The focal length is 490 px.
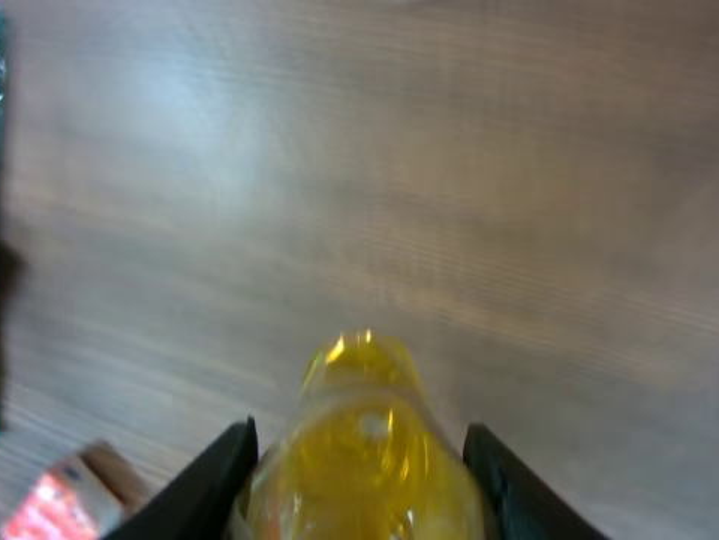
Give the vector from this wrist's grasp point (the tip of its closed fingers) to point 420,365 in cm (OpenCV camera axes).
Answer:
(3.3, 1.7, 17.0)

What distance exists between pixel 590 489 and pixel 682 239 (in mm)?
134

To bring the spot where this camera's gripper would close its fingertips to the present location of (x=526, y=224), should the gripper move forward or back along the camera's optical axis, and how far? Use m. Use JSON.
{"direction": "forward", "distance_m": 0.150}

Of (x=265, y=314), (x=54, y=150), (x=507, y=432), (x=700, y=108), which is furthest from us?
(x=54, y=150)

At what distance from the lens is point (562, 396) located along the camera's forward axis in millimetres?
249

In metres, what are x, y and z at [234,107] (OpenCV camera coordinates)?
(-0.071, -0.092, 0.275)

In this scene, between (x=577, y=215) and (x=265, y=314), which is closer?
(x=577, y=215)

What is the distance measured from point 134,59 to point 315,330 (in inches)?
7.62

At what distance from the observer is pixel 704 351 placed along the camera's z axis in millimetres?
231

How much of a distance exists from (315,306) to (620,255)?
16.0 cm

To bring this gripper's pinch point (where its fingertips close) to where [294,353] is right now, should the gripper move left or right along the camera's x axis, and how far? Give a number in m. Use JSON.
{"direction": "left", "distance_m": 0.037}

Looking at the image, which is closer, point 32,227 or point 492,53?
point 492,53

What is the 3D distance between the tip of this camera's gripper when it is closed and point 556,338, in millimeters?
182

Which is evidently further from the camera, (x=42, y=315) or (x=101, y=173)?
(x=42, y=315)

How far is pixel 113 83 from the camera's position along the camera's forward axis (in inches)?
11.47

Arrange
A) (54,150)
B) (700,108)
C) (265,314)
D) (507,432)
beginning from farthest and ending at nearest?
1. (54,150)
2. (265,314)
3. (507,432)
4. (700,108)

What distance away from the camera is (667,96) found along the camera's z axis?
0.22m

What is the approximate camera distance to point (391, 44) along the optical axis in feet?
0.82

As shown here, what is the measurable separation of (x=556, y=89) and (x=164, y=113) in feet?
0.71

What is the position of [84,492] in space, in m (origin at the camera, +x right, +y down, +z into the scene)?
(-0.175, 0.142, 0.307)

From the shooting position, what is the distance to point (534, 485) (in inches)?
2.67

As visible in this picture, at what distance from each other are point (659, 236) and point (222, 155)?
0.765 ft

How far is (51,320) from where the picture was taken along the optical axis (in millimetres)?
320

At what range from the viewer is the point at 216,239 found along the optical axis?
285mm

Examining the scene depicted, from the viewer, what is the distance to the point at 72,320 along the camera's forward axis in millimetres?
316

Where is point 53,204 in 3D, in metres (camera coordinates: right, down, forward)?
(-0.197, -0.042, 0.310)

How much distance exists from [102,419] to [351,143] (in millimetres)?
242
